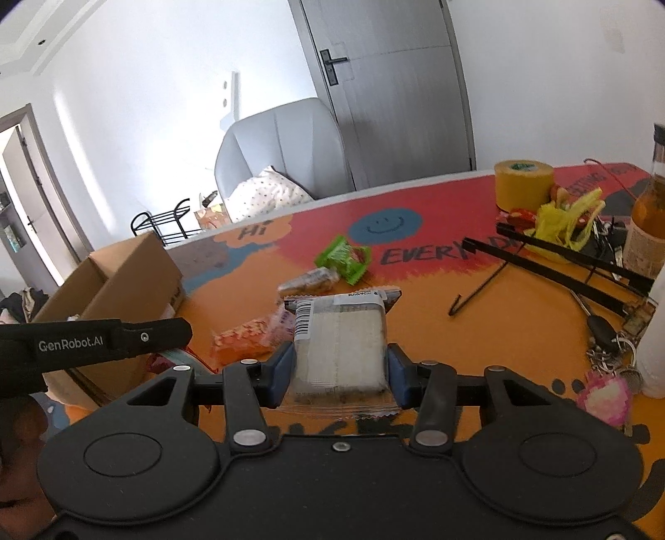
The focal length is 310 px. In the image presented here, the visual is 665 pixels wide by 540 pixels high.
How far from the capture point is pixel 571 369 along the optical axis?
163 mm

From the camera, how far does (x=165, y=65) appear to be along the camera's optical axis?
1.463 m

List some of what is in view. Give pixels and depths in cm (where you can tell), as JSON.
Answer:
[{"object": "amber bottle", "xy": [651, 216]}, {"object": "barcode", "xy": [303, 317], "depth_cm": 14.8}, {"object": "yellow bag", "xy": [565, 220], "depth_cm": 23.9}, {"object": "yellow tape roll", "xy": [524, 183], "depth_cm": 30.0}]

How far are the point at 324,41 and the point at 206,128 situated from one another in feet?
3.068

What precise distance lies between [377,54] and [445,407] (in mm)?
1887

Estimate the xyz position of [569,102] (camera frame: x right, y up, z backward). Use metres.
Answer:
(0.634, 0.479, -0.589)

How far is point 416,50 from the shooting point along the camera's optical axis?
1399mm

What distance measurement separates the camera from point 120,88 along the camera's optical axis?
4.999 feet

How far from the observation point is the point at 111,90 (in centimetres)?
152.7

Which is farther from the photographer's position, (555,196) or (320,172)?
(320,172)

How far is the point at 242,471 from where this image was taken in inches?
1.82

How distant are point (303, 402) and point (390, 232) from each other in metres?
0.276

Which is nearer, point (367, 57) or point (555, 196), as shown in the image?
point (555, 196)

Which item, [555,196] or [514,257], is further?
[555,196]

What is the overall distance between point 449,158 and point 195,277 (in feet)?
5.845

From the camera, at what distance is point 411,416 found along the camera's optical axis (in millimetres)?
170

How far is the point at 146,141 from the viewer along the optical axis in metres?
1.785

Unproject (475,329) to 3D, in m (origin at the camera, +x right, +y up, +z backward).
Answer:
(0.102, -0.042, -0.220)
